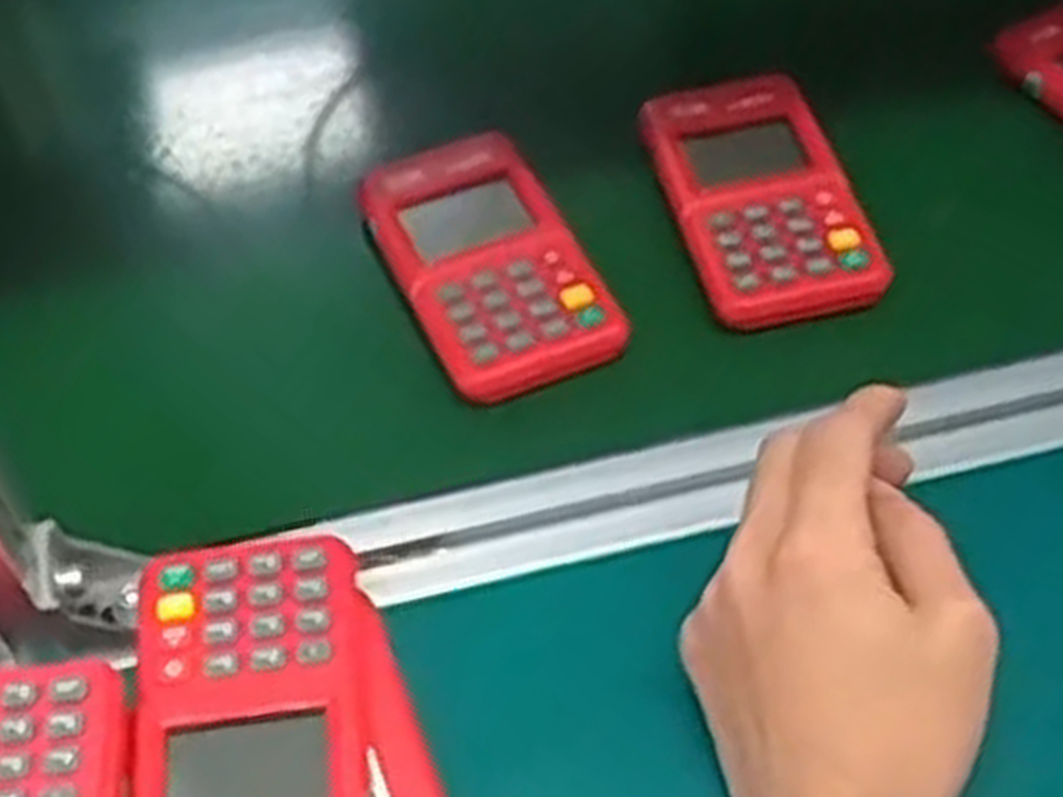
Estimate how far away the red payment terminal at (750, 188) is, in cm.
62.4
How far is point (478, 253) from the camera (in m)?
0.586
